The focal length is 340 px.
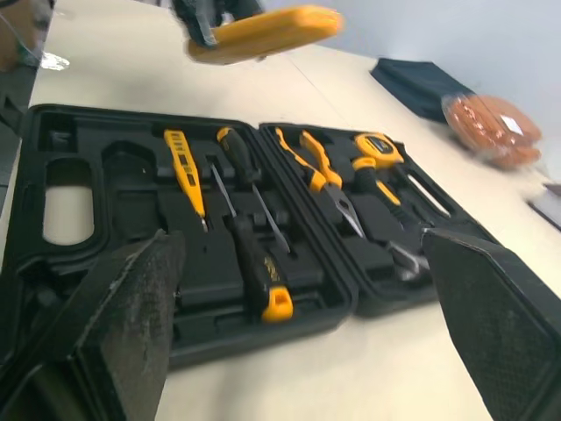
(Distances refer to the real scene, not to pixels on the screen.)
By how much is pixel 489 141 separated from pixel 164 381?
0.623m

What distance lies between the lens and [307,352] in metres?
0.214

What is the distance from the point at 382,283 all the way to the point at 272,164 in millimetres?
144

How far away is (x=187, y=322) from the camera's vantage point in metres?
0.196

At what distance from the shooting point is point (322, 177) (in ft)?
1.077

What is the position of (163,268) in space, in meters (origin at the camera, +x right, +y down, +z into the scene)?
(-0.028, 0.013, 0.081)

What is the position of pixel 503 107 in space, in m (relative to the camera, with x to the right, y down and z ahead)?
(0.400, -0.187, 0.607)

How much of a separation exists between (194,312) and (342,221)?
0.487 feet

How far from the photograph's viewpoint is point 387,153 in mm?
408

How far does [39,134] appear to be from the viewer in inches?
10.00

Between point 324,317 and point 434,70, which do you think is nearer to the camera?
point 324,317

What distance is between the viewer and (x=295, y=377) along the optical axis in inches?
7.88

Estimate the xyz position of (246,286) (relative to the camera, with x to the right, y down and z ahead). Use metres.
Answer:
(-0.021, 0.047, 0.218)

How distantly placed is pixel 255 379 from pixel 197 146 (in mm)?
207

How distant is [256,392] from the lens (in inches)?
7.36

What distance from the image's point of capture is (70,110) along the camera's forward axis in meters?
0.286

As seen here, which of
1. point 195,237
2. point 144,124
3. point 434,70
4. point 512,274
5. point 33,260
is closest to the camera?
point 512,274

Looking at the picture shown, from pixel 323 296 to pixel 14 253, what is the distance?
0.587 feet

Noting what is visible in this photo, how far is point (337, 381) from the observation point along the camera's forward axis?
20.6 cm

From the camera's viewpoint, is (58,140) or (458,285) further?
(58,140)

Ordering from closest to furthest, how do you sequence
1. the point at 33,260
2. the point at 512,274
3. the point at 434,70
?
the point at 512,274
the point at 33,260
the point at 434,70
